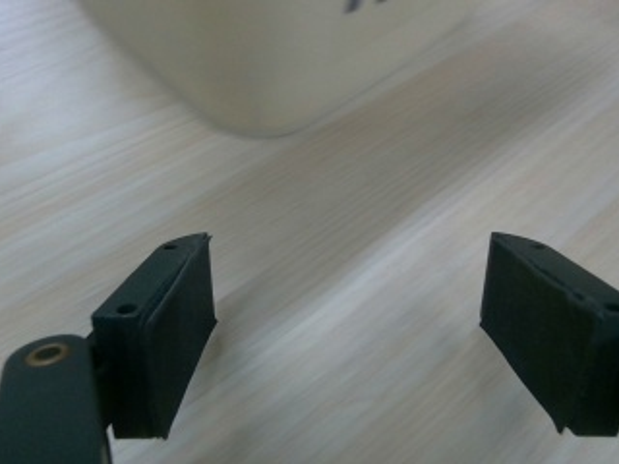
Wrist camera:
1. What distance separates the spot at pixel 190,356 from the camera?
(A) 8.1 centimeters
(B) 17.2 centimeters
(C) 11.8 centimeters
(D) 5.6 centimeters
(A) 8.1 centimeters
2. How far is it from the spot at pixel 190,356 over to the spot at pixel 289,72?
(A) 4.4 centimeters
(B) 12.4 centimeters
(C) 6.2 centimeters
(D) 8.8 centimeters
(D) 8.8 centimeters
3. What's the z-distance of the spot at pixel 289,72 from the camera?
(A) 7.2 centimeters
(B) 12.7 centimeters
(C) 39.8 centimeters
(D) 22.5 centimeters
(B) 12.7 centimeters
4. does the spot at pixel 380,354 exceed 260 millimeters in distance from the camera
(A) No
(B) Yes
(A) No
